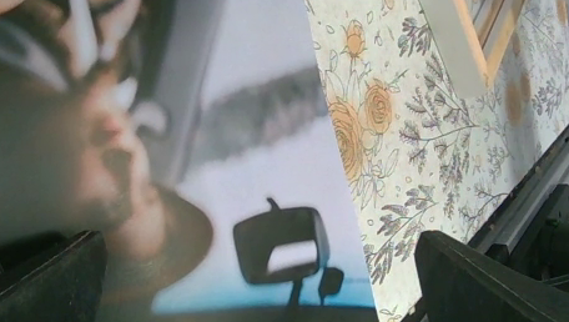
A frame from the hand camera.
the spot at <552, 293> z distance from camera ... 9.7 centimetres
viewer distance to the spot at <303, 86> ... 23.1 centimetres
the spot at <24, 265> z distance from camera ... 10.9 centimetres
